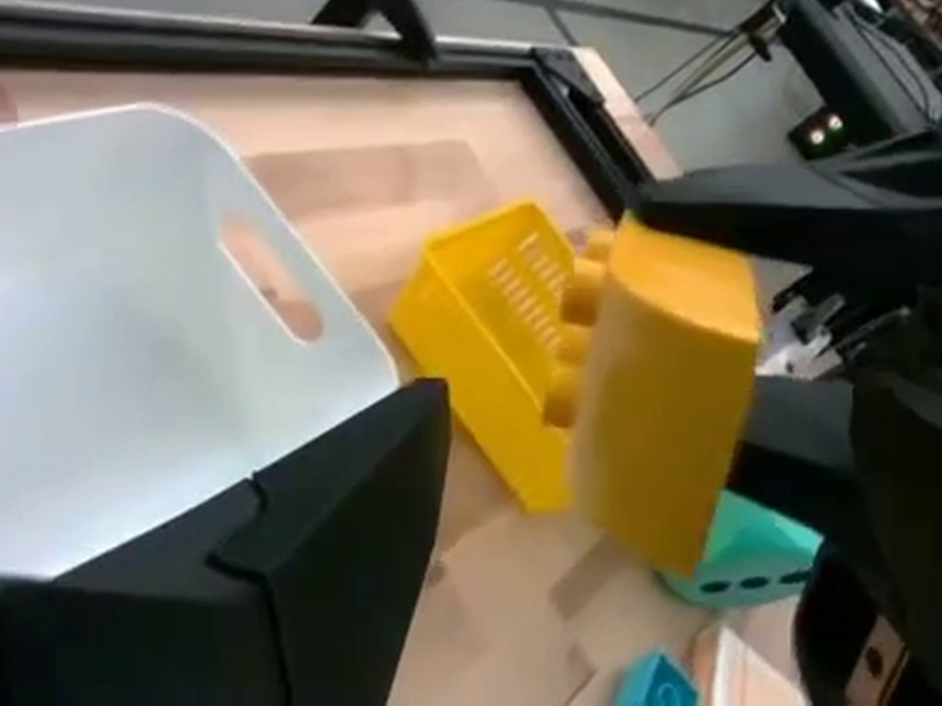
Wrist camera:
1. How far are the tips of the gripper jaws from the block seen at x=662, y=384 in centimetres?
2 cm
